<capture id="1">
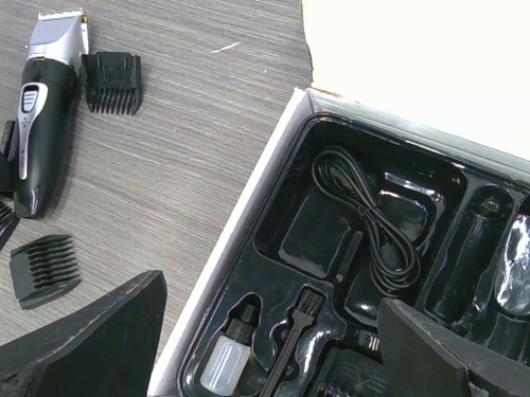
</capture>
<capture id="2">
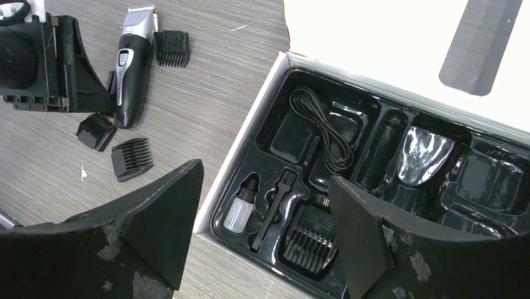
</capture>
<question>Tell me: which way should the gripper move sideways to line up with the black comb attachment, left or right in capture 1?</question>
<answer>left</answer>
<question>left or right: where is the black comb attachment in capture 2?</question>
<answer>left</answer>
